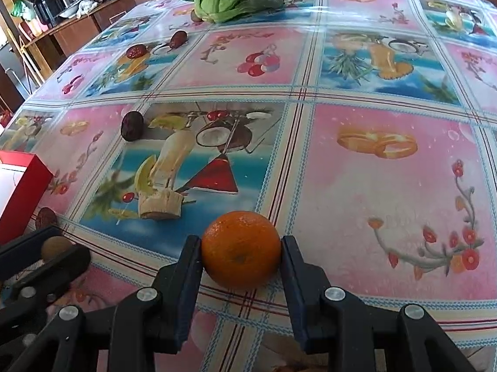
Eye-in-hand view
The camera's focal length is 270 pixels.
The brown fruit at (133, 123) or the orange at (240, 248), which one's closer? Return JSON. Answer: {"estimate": "orange"}
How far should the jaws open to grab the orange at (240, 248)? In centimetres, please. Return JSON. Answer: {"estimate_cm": 3.3}
